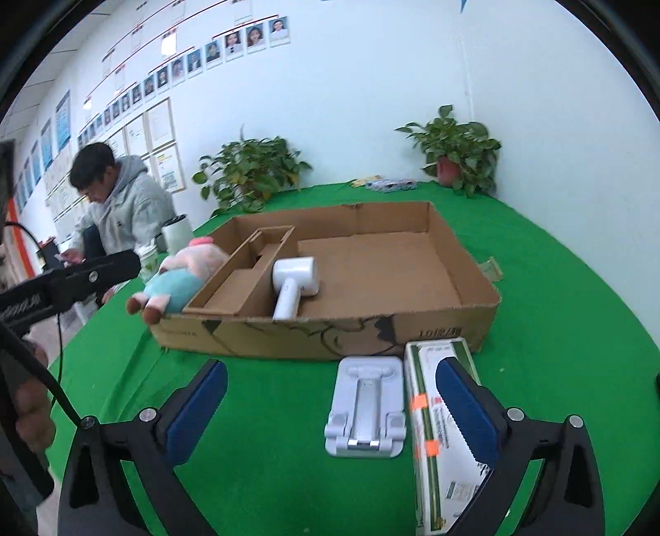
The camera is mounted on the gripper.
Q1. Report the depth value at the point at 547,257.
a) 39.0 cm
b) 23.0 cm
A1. a

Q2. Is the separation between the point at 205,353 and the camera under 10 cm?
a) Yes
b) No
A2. b

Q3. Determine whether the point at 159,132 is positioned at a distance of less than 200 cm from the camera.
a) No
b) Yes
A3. b

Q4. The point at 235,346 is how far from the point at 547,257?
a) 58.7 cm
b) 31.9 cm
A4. a

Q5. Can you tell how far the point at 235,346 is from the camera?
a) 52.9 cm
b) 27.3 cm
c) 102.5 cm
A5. b

